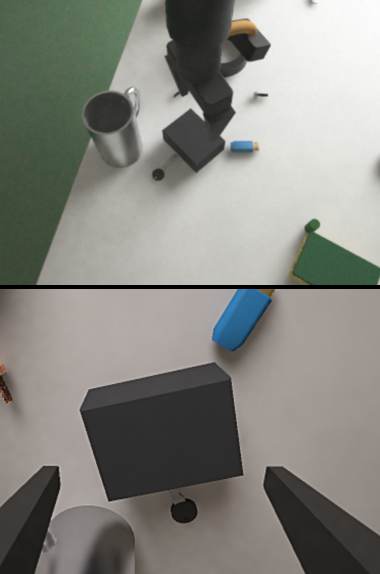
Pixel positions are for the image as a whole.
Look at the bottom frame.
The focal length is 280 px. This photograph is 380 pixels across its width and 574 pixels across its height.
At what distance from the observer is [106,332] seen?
14.8cm

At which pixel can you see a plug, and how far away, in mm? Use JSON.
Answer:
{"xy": [244, 309], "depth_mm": 148}

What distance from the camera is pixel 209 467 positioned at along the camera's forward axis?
16.5 centimetres

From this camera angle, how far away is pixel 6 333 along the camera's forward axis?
0.14 metres

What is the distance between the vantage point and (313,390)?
0.625 ft

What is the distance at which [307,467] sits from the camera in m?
0.22

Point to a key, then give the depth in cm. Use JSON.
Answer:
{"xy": [182, 508], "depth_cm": 21.3}

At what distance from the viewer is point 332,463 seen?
221 mm

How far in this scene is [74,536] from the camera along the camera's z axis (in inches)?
7.07

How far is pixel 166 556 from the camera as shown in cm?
23.7

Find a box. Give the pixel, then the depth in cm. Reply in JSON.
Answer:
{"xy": [163, 431], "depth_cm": 14.9}
